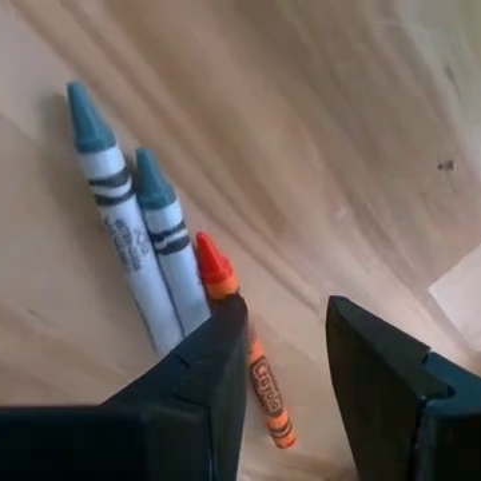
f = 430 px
Left or right of the gripper: the orange crayon?
=> Relative to my fingers, the orange crayon is on my left.
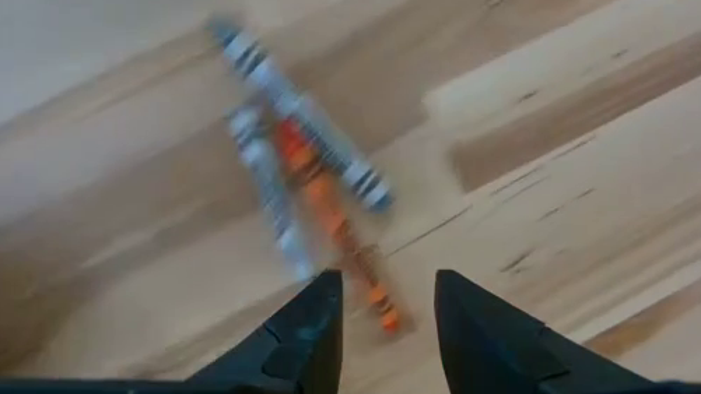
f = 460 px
Left or right of the gripper: the grey crayon at (248, 57)?
=> Relative to my fingers, the grey crayon at (248, 57) is on my left.
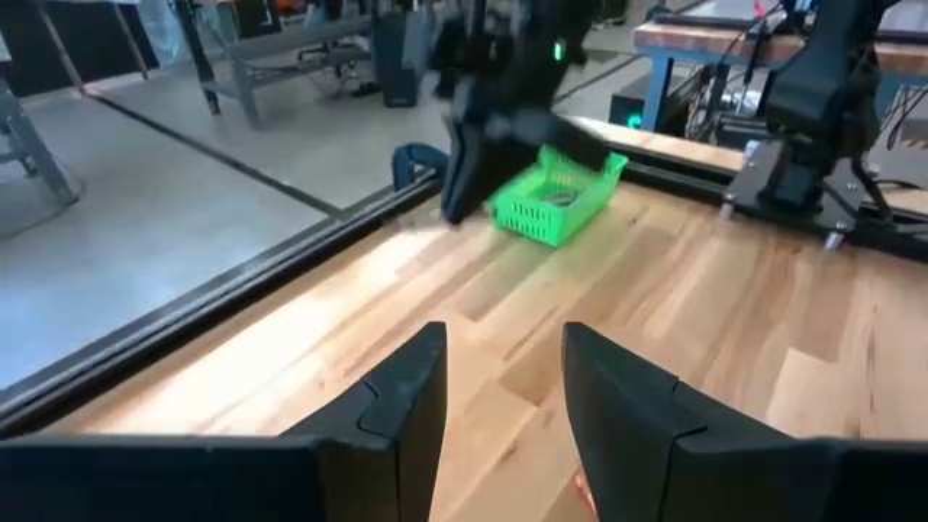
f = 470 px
Left or right of the gripper: the green tray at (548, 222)?
=> Relative to my fingers, the green tray is on my right.
